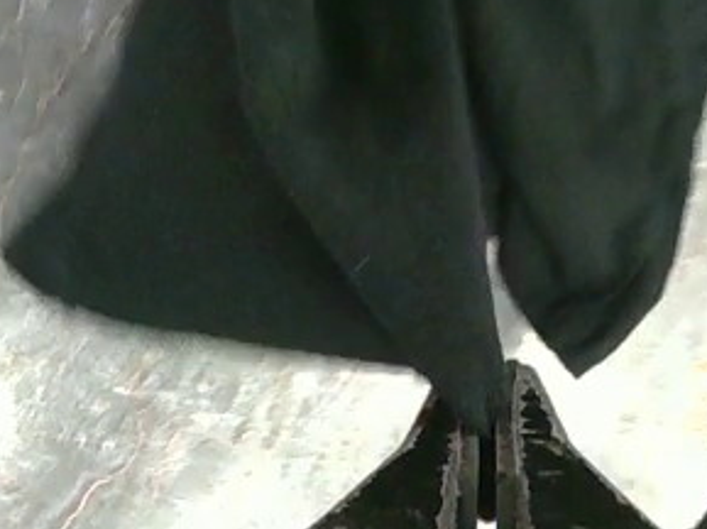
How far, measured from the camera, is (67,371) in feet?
0.89

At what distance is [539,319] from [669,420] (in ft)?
0.22

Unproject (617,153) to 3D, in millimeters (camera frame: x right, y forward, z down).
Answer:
(84, 296, -35)

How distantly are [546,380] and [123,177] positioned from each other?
0.470 ft

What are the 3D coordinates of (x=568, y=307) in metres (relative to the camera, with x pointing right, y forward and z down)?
(0.068, 0.299, 0.014)

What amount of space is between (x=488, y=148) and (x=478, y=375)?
0.533 ft

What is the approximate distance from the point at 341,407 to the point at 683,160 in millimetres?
139

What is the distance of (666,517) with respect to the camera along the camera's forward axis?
1.063 ft

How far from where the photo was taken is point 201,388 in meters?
0.28

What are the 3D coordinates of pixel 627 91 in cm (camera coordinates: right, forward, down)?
(8.8, 29.8, -5.5)

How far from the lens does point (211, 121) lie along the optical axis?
26.7 cm

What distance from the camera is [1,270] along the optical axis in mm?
265

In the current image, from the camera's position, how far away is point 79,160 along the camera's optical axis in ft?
0.87

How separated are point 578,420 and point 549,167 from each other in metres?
0.09

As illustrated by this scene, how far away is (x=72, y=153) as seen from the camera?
266 millimetres

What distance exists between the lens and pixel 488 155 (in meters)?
0.29

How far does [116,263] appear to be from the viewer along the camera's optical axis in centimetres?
26.9
